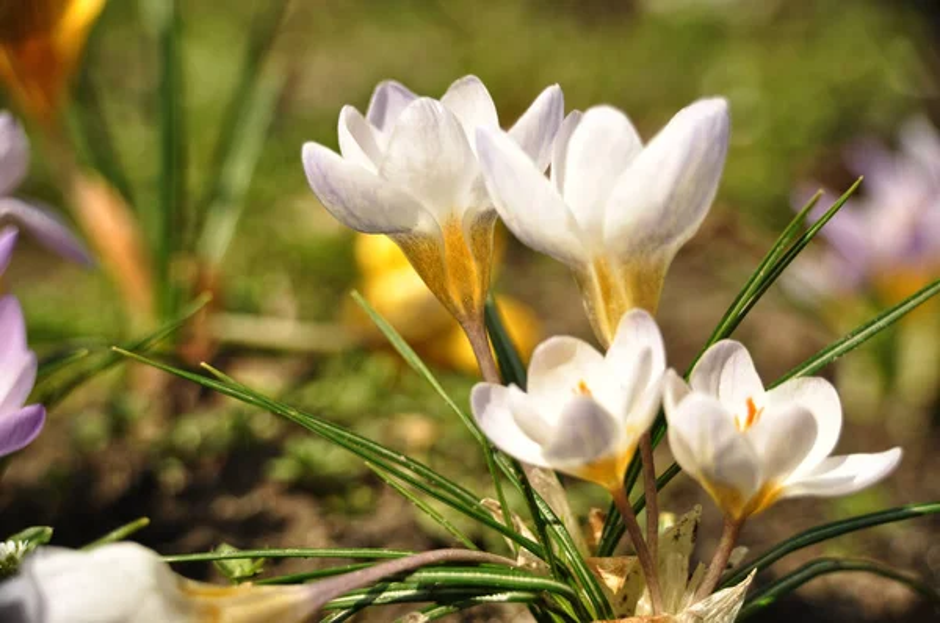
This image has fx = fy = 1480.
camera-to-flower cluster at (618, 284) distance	9 inches
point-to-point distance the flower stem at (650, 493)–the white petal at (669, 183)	2 inches
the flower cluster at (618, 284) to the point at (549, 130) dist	1 inch
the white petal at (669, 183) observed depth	9 inches
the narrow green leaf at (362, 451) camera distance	10 inches
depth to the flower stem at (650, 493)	9 inches
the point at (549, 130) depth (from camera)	10 inches
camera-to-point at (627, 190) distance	9 inches
